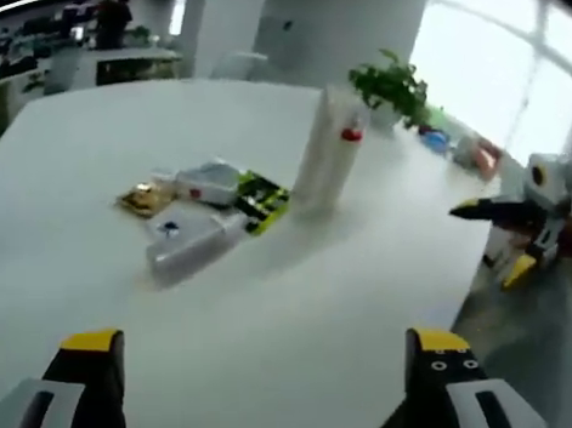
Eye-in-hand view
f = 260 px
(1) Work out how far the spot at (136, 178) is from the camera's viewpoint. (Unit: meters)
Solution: 0.34
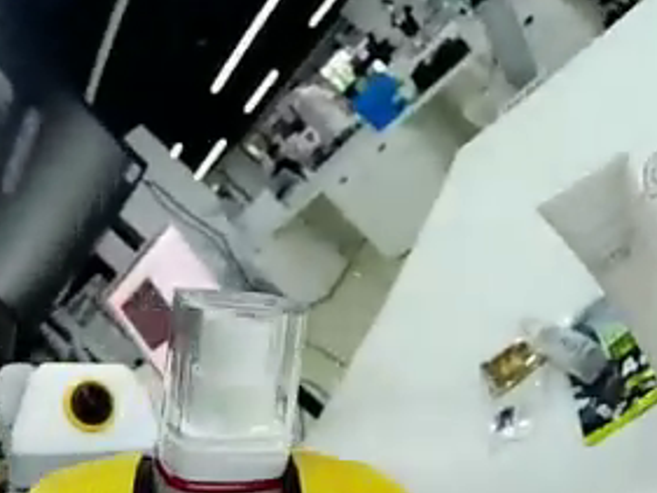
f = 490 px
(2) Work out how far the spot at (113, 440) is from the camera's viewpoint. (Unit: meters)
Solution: 0.21
